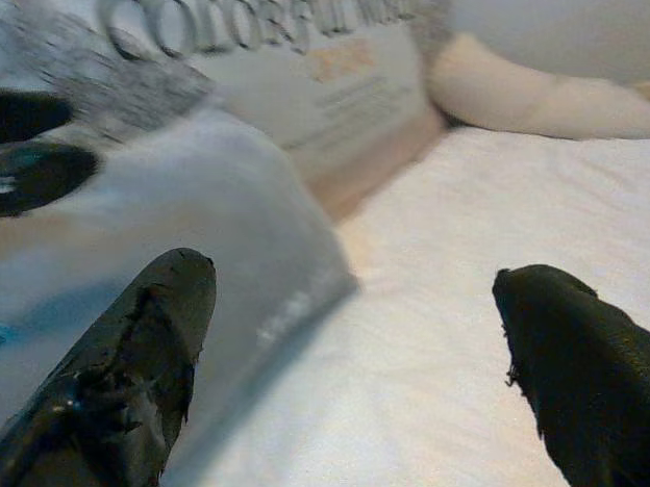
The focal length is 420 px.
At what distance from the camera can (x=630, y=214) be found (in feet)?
2.070

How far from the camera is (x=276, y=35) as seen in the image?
1.746 ft

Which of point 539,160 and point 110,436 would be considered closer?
point 110,436

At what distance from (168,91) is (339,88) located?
0.981 feet

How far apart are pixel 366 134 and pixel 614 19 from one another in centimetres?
68.8

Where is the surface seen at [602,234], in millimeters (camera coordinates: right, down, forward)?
(382, -12, 586)

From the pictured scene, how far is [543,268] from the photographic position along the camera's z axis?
0.302ft

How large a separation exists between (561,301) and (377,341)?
35.4cm

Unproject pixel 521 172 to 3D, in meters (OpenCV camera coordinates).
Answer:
(0.368, -0.134, 0.798)

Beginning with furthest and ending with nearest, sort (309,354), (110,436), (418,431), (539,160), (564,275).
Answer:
(539,160) > (309,354) > (418,431) > (564,275) > (110,436)

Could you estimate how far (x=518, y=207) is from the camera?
2.214 ft

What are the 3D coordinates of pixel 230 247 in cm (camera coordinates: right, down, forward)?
(-7.1, 0.3, 31.8)

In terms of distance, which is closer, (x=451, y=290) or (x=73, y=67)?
(x=73, y=67)

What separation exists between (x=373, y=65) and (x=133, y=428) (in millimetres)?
751

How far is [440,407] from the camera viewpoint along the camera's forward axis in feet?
1.146

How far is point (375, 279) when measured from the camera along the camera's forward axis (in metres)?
0.520

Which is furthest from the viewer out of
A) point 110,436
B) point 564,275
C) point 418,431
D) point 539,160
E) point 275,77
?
point 539,160

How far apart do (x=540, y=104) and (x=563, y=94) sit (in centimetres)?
5.3

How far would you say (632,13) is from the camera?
36.32 inches

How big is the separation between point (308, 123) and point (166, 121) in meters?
0.222

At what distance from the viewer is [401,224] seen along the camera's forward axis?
0.648 metres

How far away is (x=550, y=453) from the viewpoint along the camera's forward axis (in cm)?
8.0

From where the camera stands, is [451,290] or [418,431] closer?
[418,431]
